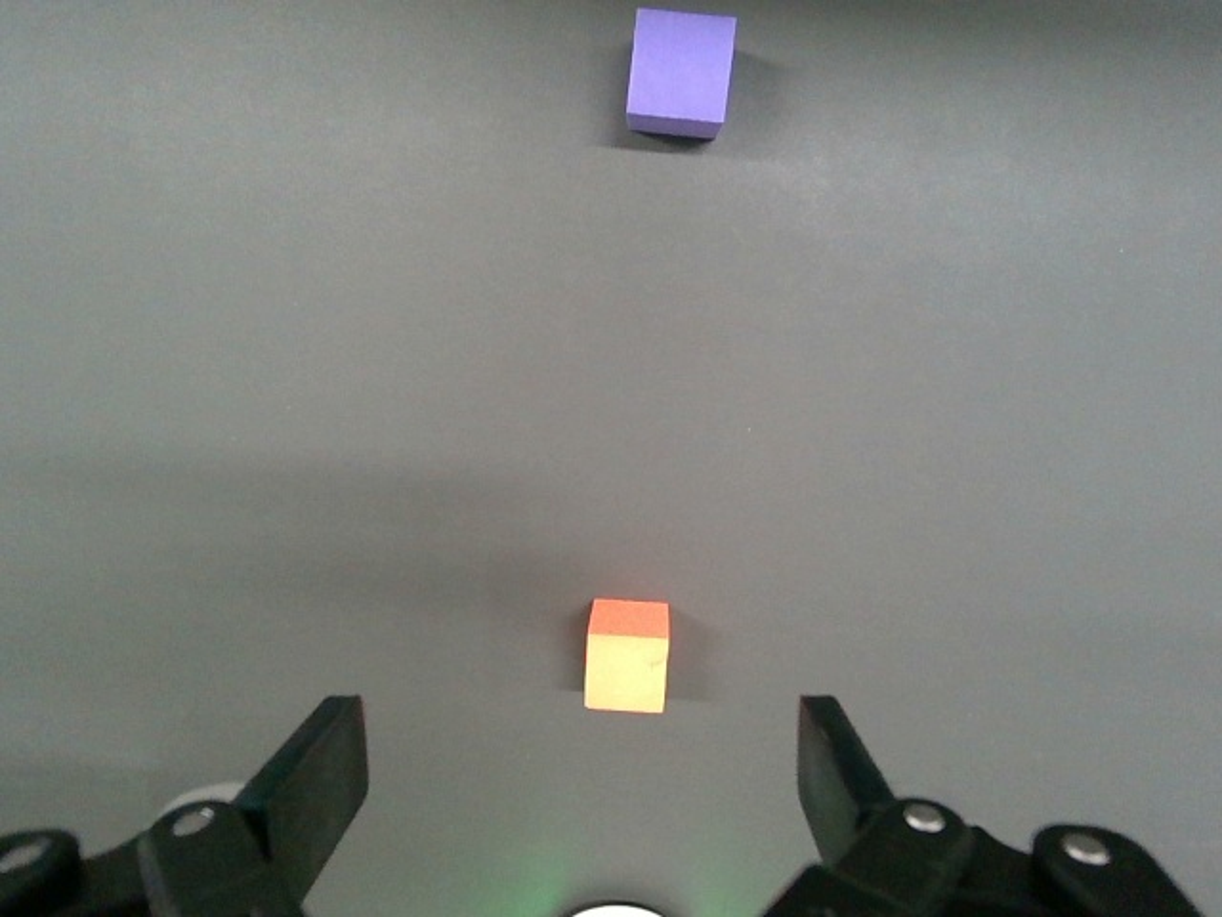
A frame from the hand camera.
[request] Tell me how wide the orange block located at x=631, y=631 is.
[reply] That'd be about 2.3 in.
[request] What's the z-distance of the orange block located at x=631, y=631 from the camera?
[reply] 21.7 in.
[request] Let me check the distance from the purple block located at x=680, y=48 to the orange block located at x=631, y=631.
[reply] Close to 15.4 in.
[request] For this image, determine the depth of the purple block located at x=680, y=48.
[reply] It's 17.5 in away.
